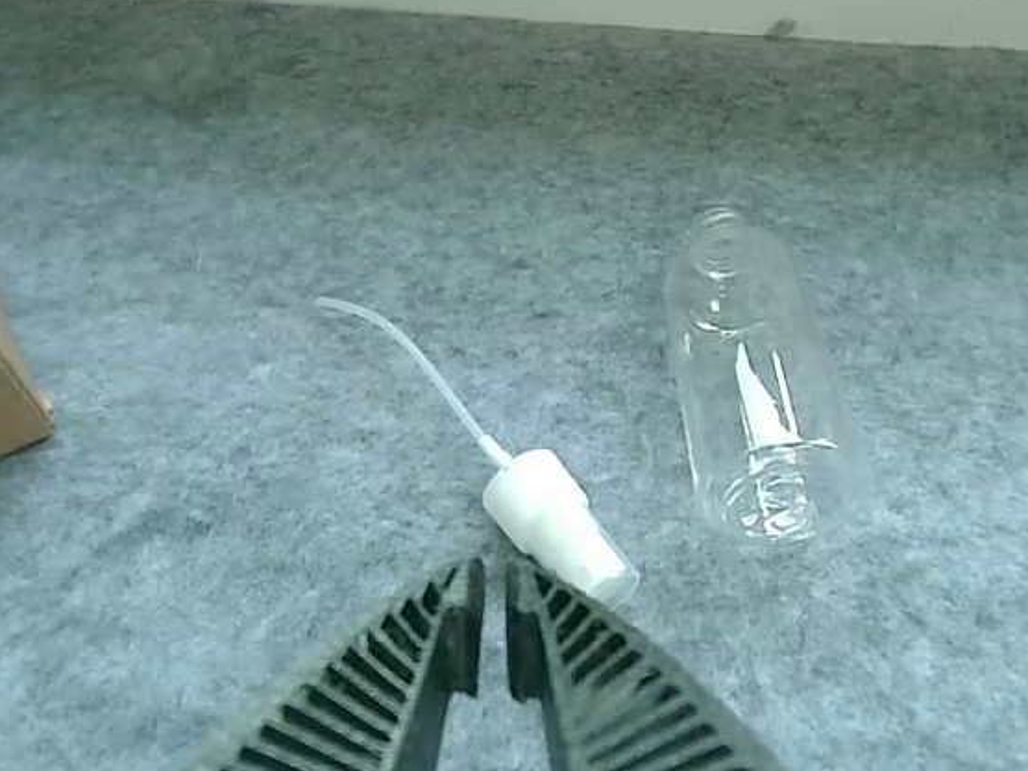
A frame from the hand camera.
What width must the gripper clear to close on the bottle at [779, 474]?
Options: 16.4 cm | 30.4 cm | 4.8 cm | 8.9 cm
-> 4.8 cm
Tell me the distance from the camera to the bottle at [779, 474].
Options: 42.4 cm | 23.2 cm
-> 23.2 cm
